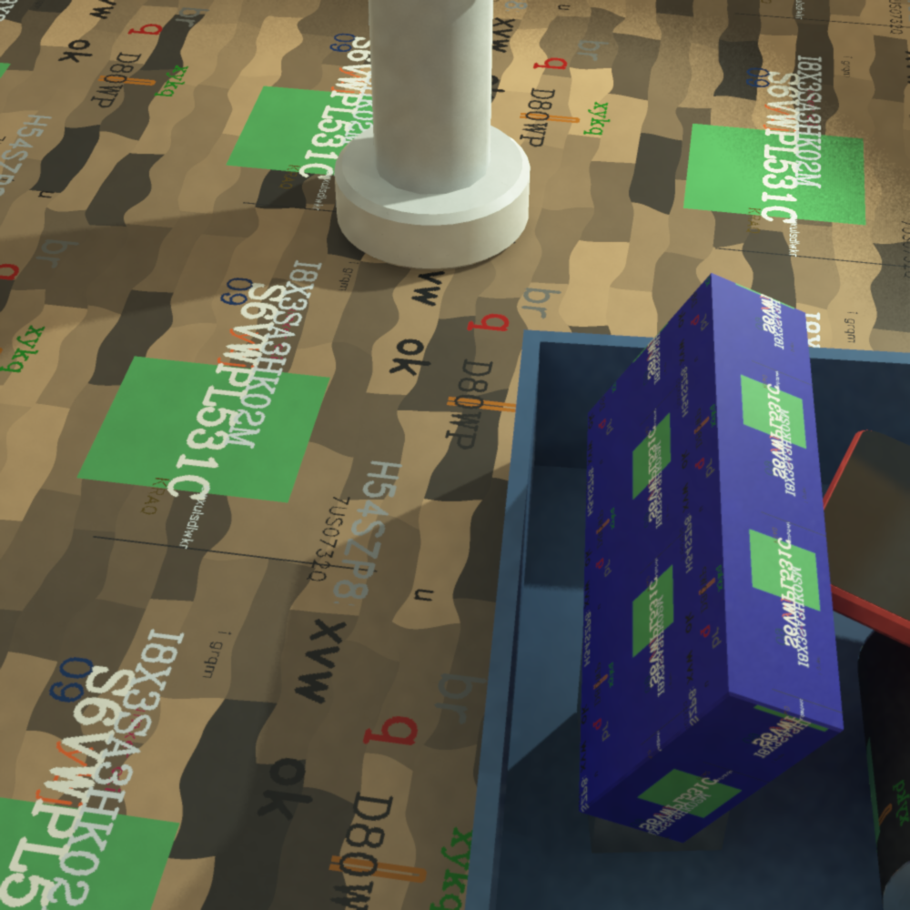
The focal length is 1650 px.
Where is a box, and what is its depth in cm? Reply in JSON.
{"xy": [705, 570], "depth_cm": 51.2}
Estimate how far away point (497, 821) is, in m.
0.527
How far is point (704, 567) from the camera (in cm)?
51.3
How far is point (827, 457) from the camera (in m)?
0.724
